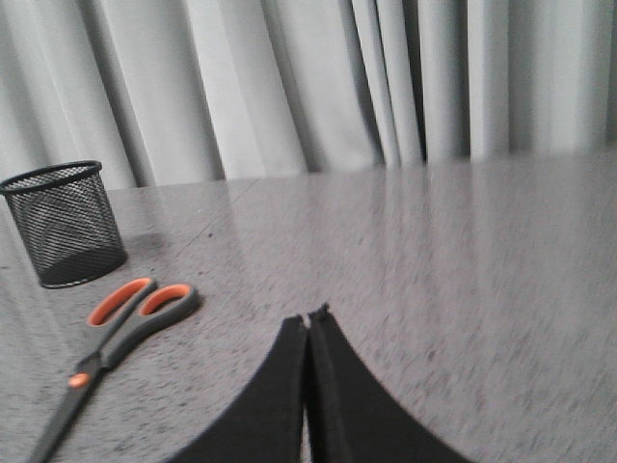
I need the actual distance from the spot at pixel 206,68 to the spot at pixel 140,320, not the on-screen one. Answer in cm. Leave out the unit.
43.7
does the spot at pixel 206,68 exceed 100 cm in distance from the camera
No.
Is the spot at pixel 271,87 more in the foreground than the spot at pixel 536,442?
No.
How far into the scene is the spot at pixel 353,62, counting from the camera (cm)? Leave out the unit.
65.4
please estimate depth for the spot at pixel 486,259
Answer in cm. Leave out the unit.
35.6
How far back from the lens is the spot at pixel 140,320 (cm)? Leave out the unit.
33.1
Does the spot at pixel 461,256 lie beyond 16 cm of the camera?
Yes.
